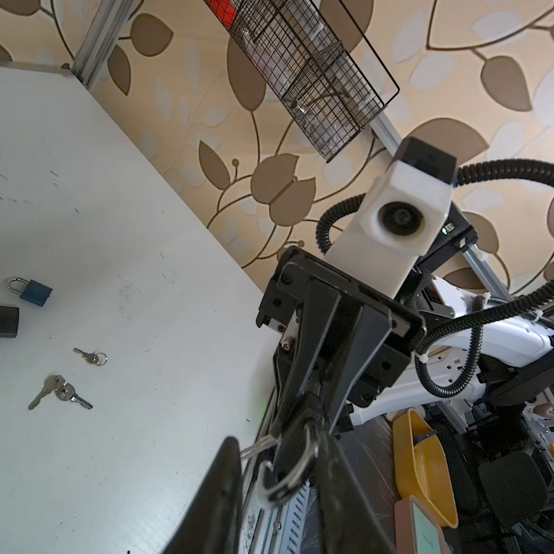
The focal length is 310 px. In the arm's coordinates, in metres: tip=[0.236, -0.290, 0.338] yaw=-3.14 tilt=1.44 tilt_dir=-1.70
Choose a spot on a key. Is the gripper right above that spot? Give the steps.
Key: pixel (53, 383)
Spot straight below the gripper: below the picture
Error right in the picture ≈ -0.044 m
Error up in the picture ≈ 0.163 m
Picture right, in the arm's axes = (cos(yaw), sin(yaw)) = (cos(-3.14), sin(-3.14)) = (-1.000, -0.002)
Picture up, in the arm's axes = (-sin(yaw), cos(yaw)) = (0.002, -1.000)
Move = error right · picture right + error up · picture up = -0.044 · (-1.000, -0.002) + 0.163 · (0.002, -1.000) = (0.044, -0.163) m
New position = tip + move = (0.236, -0.290) + (0.044, -0.163) = (0.280, -0.453) m
Length of the move = √(0.044² + (-0.163)²) = 0.169 m
Lined up (within 0.02 m)? 0.169 ≥ 0.02, so no
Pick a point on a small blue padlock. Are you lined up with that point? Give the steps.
Small blue padlock: pixel (34, 293)
Spot straight below the gripper: below the picture
Error right in the picture ≈ -0.113 m
Error up in the picture ≈ 0.239 m
Picture right, in the arm's axes = (cos(yaw), sin(yaw)) = (cos(-3.14), sin(-3.14)) = (-1.000, -0.002)
Picture up, in the arm's axes = (-sin(yaw), cos(yaw)) = (0.002, -1.000)
Move = error right · picture right + error up · picture up = -0.113 · (-1.000, -0.002) + 0.239 · (0.002, -1.000) = (0.113, -0.239) m
New position = tip + move = (0.236, -0.290) + (0.113, -0.239) = (0.349, -0.529) m
Length of the move = √(0.113² + (-0.239)²) = 0.264 m
Lined up (within 0.02 m)? 0.264 ≥ 0.02, so no
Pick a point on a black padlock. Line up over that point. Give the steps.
Black padlock: pixel (1, 316)
Spot straight below the gripper: below the picture
Error right in the picture ≈ -0.122 m
Error up in the picture ≈ 0.197 m
Picture right, in the arm's axes = (cos(yaw), sin(yaw)) = (cos(-3.14), sin(-3.14)) = (-1.000, -0.002)
Picture up, in the arm's axes = (-sin(yaw), cos(yaw)) = (0.002, -1.000)
Move = error right · picture right + error up · picture up = -0.122 · (-1.000, -0.002) + 0.197 · (0.002, -1.000) = (0.122, -0.197) m
New position = tip + move = (0.236, -0.290) + (0.122, -0.197) = (0.358, -0.487) m
Length of the move = √(0.122² + (-0.197)²) = 0.232 m
Already lined up (within 0.02 m)? 0.232 ≥ 0.02, so no
